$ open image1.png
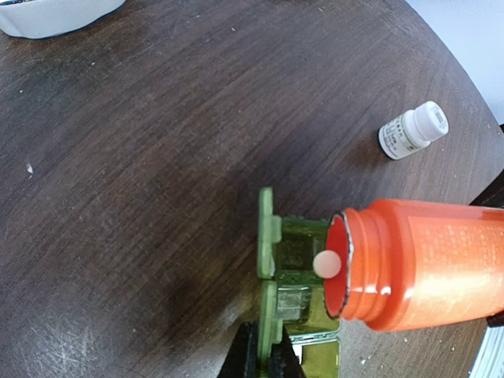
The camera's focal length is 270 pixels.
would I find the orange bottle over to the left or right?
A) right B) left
A
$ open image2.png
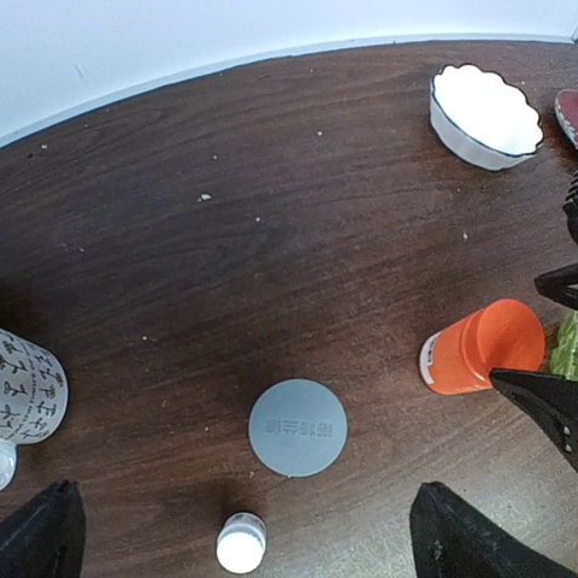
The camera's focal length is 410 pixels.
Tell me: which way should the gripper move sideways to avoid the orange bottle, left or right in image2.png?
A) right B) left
B
